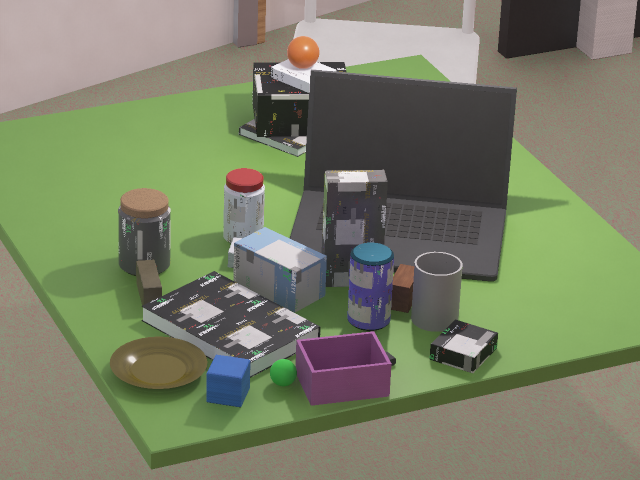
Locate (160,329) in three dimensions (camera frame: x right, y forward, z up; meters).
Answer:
(-0.242, 3.582, -0.136)

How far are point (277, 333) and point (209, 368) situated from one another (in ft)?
0.57

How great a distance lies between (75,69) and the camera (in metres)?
6.33

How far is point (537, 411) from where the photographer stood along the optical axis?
5079mm

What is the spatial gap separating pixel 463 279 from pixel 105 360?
1.998ft

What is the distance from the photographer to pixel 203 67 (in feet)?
21.39

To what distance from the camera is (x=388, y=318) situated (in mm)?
3608

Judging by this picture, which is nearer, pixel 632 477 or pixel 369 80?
pixel 369 80

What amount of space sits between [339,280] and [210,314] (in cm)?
24.1

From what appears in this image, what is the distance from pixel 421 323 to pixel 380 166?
1.358ft

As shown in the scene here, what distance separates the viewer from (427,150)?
12.849 feet

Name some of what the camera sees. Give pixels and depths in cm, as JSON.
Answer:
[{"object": "plate", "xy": [158, 362], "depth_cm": 349.7}, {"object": "block", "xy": [148, 281], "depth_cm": 362.8}]

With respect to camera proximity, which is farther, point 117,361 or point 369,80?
point 369,80

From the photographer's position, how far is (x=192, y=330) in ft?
11.60

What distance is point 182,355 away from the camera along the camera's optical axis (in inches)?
138.17

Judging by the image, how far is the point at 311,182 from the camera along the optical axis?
155.88 inches

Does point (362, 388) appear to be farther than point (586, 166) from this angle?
No

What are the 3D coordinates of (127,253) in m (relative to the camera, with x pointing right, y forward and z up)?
(-0.301, 3.702, -0.021)
